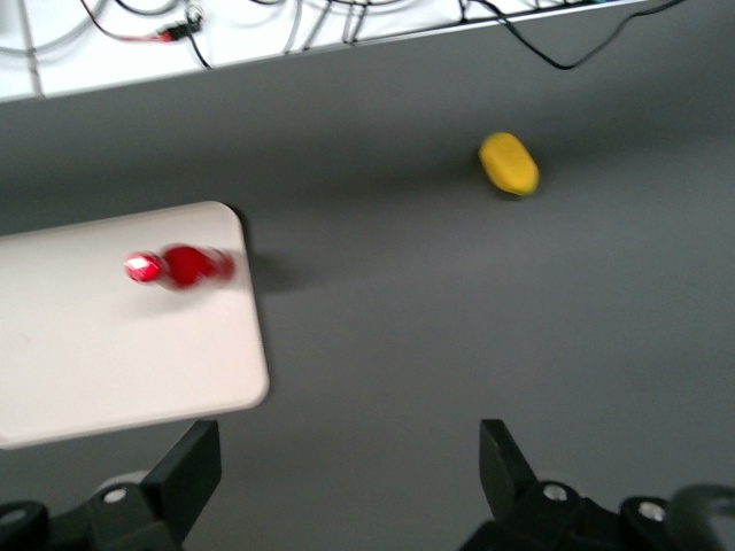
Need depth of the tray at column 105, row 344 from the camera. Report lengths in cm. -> That's 57.5 cm.
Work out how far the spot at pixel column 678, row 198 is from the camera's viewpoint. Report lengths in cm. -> That's 58.5 cm.
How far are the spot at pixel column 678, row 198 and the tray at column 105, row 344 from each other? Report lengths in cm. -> 78.3 cm or so.
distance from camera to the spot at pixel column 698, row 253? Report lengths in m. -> Looks like 0.584 m.
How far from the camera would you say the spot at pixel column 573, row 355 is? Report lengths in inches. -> The spot at pixel column 573, row 355 sits about 22.9 in away.
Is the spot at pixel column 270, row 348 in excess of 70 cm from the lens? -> No.
